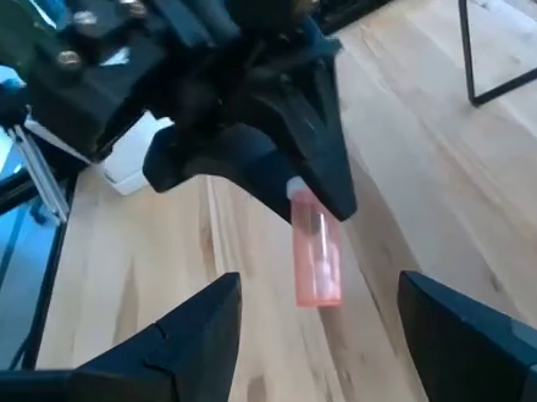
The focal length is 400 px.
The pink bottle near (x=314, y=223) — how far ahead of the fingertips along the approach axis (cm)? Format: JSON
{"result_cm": 8.2}

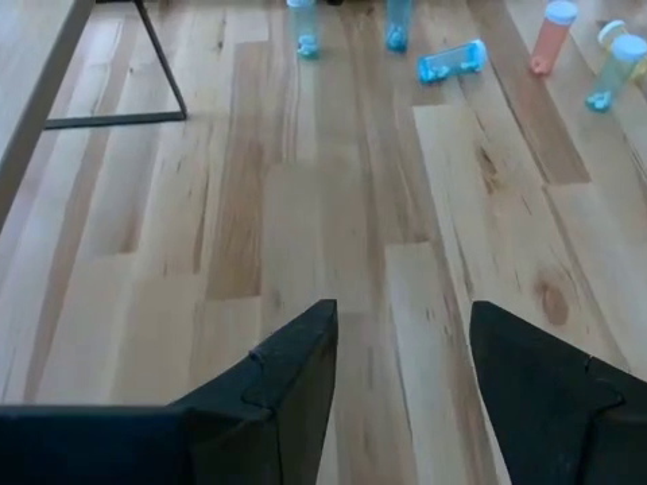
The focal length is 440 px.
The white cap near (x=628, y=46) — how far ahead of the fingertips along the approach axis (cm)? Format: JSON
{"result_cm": 28.4}

